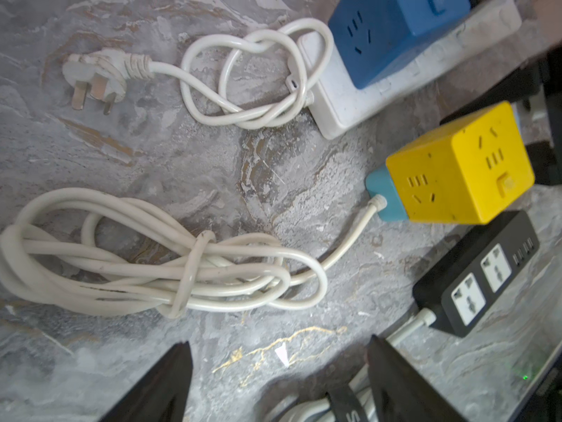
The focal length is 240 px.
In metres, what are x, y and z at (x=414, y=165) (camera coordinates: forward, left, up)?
(0.178, -0.100, 0.032)

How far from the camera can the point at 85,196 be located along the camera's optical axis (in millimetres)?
144

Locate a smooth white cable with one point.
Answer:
[152, 277]

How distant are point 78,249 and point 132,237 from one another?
0.031 metres

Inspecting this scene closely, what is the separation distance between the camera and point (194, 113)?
183mm

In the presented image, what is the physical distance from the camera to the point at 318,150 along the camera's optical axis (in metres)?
0.220

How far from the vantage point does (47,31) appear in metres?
0.162

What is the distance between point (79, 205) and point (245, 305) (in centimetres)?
12.2

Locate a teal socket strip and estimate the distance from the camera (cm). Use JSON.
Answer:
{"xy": [384, 199], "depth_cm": 21.8}

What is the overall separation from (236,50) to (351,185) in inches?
5.67

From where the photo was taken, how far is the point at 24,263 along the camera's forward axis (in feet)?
0.363

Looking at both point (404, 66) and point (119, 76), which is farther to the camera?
point (404, 66)

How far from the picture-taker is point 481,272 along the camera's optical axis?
23.1 centimetres

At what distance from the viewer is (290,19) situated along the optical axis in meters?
0.225

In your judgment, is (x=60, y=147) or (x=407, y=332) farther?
(x=407, y=332)

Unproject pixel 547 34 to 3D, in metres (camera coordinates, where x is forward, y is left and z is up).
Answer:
(0.365, -0.402, 0.249)

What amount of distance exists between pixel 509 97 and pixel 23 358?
0.392m

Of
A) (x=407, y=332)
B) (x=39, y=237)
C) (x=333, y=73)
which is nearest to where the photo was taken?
(x=39, y=237)

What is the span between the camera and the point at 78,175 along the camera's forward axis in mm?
161
